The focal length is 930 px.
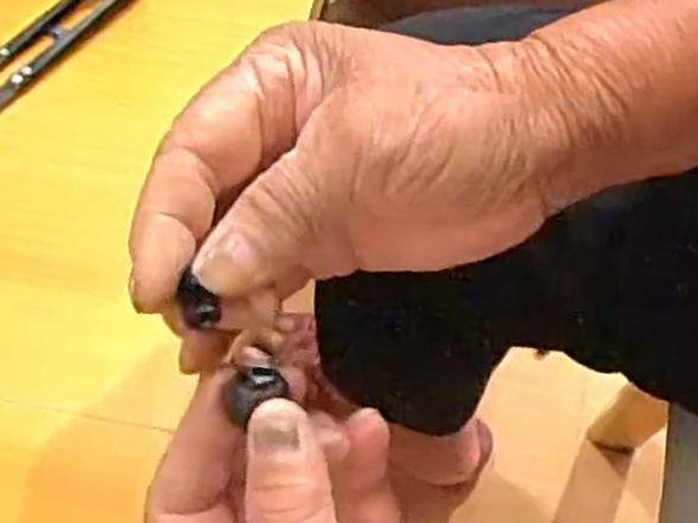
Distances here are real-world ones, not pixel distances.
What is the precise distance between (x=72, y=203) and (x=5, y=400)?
7.7cm

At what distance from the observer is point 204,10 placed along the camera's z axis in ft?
1.260

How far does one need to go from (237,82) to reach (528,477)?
2.025 feet

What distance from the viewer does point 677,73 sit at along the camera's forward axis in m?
0.254

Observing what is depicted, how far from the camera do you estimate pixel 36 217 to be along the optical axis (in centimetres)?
34.3

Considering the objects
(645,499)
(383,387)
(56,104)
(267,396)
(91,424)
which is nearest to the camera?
(267,396)

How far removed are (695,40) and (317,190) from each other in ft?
0.365

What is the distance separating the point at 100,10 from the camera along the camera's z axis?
1.253 ft

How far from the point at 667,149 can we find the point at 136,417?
0.611 ft

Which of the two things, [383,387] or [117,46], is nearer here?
[117,46]

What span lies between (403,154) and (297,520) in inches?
3.73

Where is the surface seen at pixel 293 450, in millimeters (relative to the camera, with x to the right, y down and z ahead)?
(-14, 48, 239)

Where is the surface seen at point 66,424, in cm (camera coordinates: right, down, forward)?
(-9.1, 5.3, 30.6)

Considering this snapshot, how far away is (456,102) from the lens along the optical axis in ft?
0.789

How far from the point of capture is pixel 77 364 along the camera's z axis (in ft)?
1.037

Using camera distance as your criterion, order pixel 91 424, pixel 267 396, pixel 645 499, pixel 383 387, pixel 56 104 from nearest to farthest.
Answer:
pixel 267 396, pixel 91 424, pixel 56 104, pixel 383 387, pixel 645 499

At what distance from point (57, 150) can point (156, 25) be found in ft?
0.221

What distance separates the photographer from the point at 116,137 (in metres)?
0.357

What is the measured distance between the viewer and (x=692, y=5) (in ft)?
0.837

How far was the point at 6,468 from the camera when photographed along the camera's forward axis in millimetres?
299

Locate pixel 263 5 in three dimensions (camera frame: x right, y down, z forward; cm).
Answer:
(-3.4, -10.4, 38.2)

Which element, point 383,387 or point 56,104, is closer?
point 56,104
